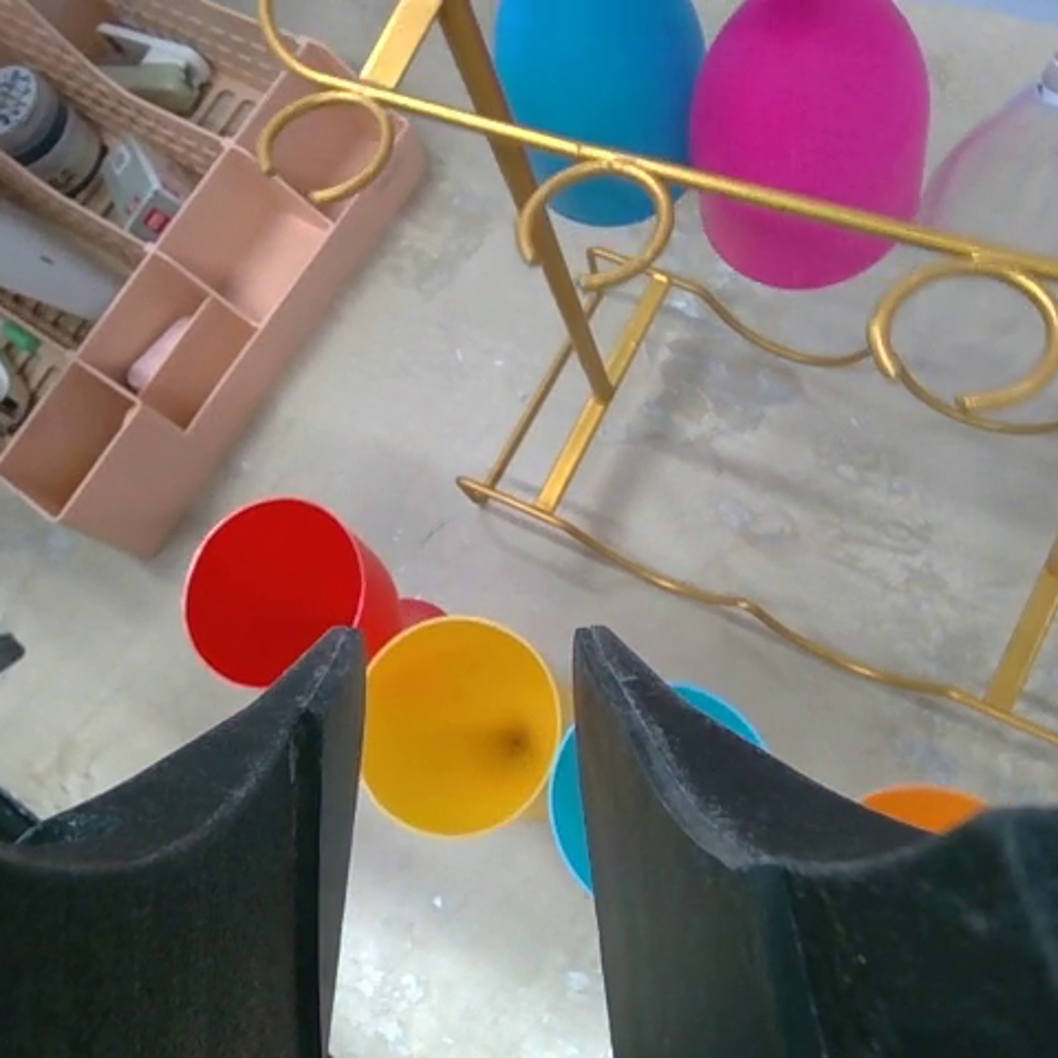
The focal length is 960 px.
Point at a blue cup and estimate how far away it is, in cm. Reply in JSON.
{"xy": [560, 836], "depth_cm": 34.0}
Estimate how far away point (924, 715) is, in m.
0.47
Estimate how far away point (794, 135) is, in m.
0.29
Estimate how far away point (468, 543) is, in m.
0.56
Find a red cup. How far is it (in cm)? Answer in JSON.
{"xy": [287, 583], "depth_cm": 45.5}
